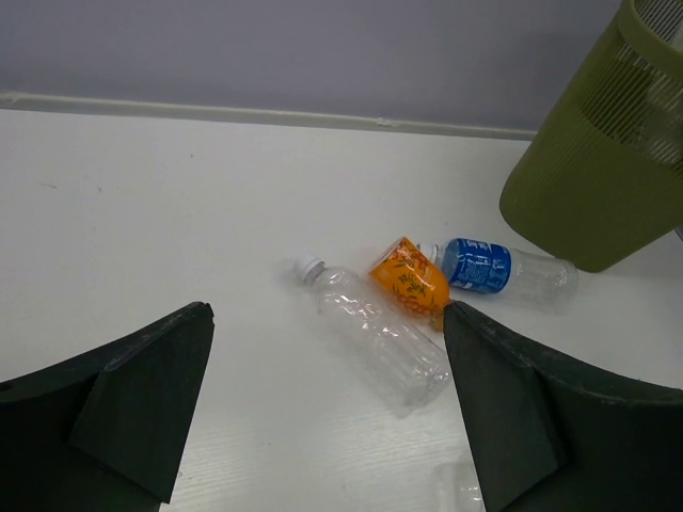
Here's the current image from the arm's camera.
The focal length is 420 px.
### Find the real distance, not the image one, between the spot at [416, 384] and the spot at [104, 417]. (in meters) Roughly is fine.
It comes to 0.37 meters.

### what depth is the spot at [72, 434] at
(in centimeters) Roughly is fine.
Close to 7 centimeters.

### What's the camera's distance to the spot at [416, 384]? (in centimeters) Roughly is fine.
It's 42 centimeters away.

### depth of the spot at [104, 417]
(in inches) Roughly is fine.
That's 3 inches.

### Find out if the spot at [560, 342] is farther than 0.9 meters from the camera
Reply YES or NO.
NO.

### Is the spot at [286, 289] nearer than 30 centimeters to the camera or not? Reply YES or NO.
NO.

